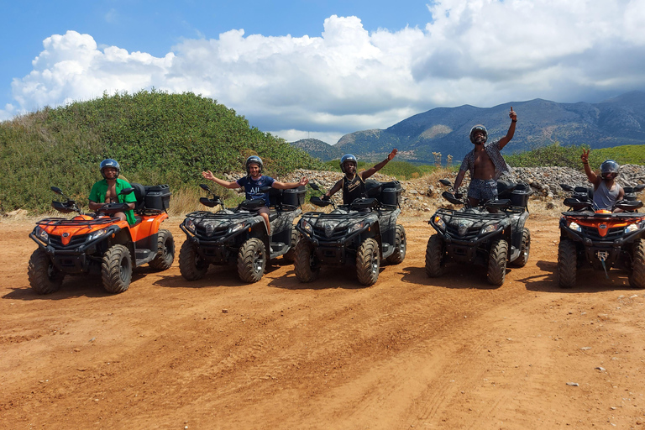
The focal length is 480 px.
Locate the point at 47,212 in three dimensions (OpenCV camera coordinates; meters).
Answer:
(-9.36, -0.07, 16.41)

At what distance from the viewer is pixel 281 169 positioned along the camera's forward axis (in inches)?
882

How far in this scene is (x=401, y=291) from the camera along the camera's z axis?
717 cm

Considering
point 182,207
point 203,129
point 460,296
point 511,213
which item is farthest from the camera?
point 203,129

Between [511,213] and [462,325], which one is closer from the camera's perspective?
[462,325]

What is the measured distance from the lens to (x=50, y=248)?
688cm

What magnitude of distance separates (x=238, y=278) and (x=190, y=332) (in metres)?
2.59

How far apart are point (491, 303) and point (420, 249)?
13.8ft

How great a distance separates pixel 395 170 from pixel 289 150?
5.81 m

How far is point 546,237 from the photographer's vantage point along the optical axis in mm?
11852

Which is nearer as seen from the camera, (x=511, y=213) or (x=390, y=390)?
(x=390, y=390)

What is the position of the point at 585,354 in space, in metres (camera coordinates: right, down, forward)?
(2.52, 1.34, 4.62)

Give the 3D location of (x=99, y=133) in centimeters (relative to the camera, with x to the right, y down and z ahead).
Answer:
(-1062, -390, 2295)

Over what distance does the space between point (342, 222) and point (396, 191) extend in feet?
6.47

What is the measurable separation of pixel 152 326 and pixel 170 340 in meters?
0.61

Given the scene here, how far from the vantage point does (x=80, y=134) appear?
22.7 m

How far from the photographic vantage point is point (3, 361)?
491 centimetres

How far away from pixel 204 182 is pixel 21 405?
1592 centimetres

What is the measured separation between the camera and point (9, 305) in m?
6.90

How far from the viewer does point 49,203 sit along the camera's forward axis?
16.8m

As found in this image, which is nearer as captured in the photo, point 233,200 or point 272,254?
point 272,254

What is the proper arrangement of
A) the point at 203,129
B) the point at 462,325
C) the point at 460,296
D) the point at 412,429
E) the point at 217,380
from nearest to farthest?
the point at 412,429 < the point at 217,380 < the point at 462,325 < the point at 460,296 < the point at 203,129

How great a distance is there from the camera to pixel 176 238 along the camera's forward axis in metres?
12.7
